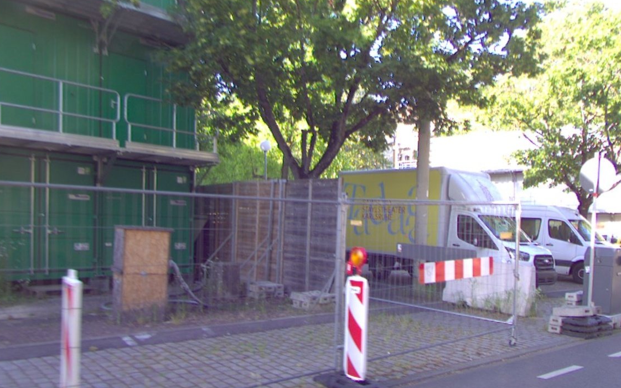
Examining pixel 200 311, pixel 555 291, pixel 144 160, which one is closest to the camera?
pixel 200 311

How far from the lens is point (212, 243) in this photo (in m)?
14.8

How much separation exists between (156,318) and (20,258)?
4.07m

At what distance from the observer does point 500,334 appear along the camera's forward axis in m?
8.79

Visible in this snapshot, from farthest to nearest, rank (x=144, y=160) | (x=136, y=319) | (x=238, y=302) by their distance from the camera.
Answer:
(x=144, y=160) > (x=238, y=302) > (x=136, y=319)

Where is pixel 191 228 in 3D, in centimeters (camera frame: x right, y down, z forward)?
(-298, 83, 1368)

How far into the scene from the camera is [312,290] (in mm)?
10984

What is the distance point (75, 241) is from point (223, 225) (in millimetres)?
3831

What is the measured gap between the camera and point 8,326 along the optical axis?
7728 millimetres

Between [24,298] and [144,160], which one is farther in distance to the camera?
[144,160]

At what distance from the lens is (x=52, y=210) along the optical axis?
11.4 metres

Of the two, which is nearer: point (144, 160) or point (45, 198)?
point (45, 198)

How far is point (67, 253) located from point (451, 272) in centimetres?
828

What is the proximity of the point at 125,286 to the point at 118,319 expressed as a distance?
0.50 meters

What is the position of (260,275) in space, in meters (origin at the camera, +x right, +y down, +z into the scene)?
(-1.19, 1.87, 12.89)

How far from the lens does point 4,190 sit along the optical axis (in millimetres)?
10791

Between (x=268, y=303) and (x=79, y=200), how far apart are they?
4748mm

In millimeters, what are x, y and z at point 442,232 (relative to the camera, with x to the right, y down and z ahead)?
(3640, 1050, 15216)

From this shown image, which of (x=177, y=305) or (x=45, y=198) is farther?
(x=45, y=198)

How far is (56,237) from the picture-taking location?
1143 centimetres

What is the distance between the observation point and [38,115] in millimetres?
11260

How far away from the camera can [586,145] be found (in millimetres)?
21614

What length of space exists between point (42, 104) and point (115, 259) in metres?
4.41
